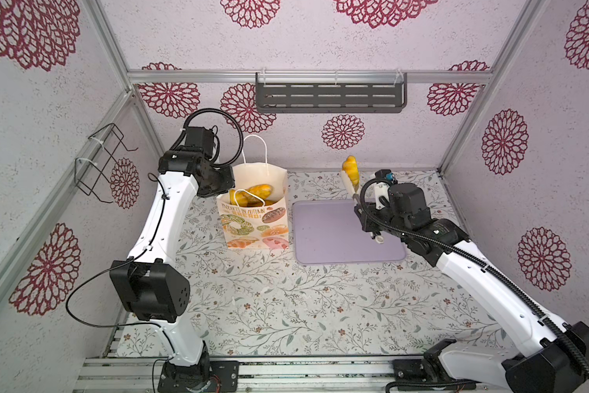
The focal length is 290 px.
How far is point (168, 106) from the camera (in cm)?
104.9
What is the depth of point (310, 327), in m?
0.840
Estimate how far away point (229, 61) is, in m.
0.922
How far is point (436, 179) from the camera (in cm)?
122.4
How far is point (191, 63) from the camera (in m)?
0.926
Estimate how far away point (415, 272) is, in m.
0.948
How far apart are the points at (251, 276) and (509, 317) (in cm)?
68.6
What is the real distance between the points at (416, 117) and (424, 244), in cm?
72.0
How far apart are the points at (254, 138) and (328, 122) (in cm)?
38.7
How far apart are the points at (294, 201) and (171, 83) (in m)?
0.600
